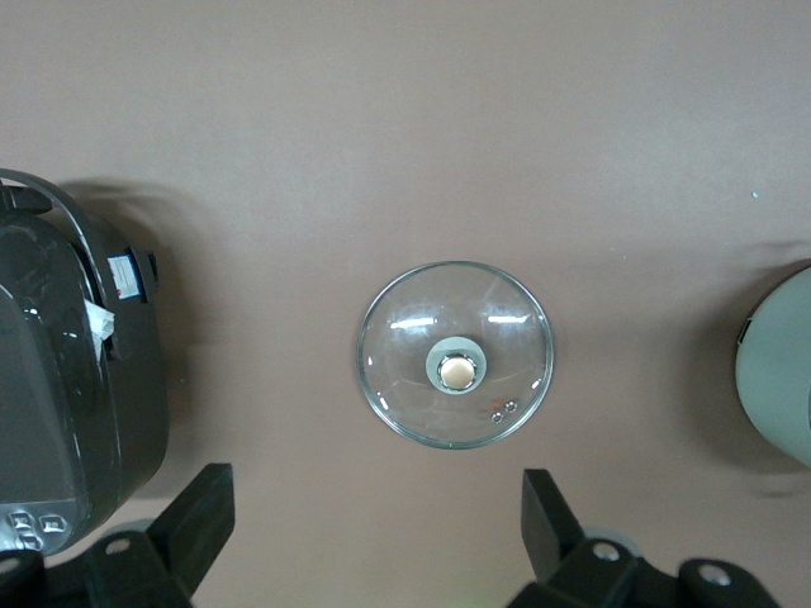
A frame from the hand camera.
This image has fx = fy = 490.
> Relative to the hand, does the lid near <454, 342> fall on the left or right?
right
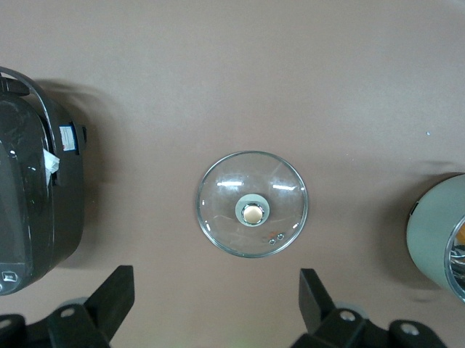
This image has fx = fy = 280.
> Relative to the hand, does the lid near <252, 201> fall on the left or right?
right
